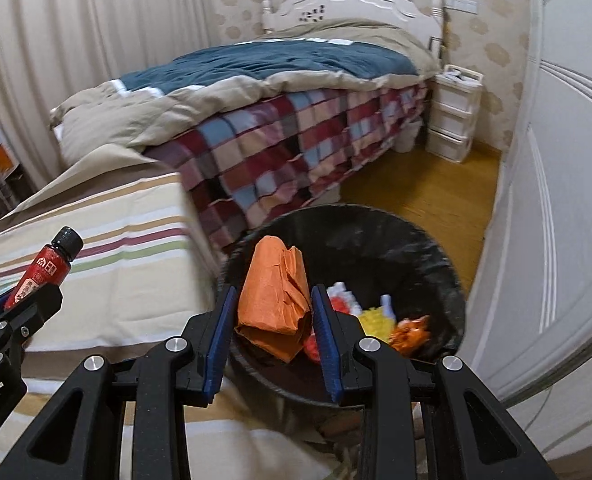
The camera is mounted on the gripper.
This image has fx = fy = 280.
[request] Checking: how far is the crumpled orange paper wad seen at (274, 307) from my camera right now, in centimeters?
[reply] The depth is 10.5 centimeters.
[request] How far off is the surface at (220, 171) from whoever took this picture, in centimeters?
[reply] The camera is 55.1 centimeters from the surface at (220, 171).
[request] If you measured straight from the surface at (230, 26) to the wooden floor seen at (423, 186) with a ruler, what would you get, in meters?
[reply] Roughly 2.176 meters.
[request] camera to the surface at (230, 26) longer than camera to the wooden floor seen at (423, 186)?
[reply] yes
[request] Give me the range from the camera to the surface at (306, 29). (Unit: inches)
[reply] The depth is 61.9 inches.
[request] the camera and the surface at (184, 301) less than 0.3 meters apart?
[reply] yes
